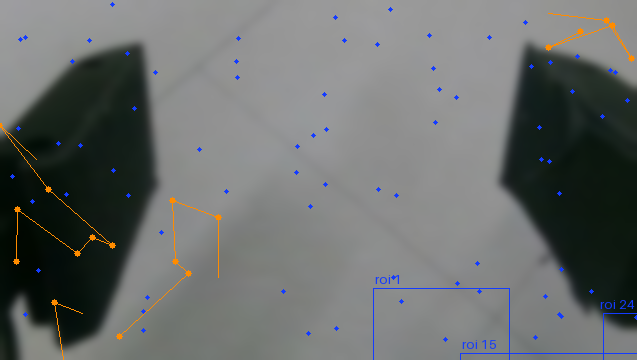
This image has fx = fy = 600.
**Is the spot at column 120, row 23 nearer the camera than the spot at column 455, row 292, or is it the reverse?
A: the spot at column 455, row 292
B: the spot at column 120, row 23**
A: the spot at column 455, row 292

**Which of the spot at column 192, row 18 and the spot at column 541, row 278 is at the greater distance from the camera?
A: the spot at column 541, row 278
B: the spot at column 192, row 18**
B: the spot at column 192, row 18

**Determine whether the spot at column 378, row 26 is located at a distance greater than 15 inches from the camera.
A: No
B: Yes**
A: No

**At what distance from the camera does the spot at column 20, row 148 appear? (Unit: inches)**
3 inches.

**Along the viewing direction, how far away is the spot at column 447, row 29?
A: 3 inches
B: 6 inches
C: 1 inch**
B: 6 inches

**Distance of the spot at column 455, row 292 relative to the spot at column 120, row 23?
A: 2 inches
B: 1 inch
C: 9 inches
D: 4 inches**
D: 4 inches

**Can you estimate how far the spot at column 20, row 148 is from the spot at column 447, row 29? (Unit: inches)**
5 inches.

